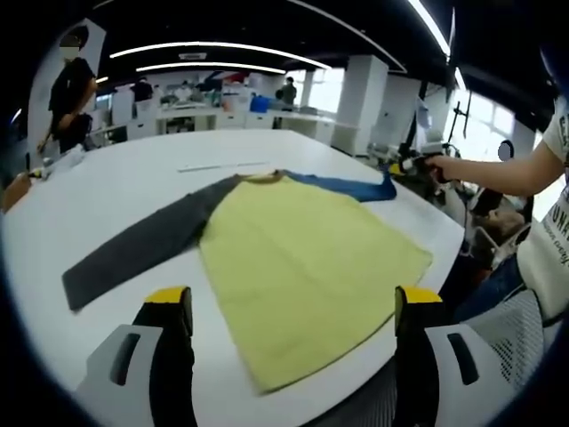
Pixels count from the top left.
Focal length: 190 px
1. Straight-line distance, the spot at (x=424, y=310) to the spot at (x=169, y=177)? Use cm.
About 55.0 cm
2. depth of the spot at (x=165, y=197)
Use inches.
About 13.5 in
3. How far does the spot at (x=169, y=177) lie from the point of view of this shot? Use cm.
About 42.3 cm
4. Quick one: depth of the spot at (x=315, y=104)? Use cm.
About 485.2 cm
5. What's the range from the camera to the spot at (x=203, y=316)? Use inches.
About 6.6 in
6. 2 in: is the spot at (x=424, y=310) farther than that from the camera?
Yes
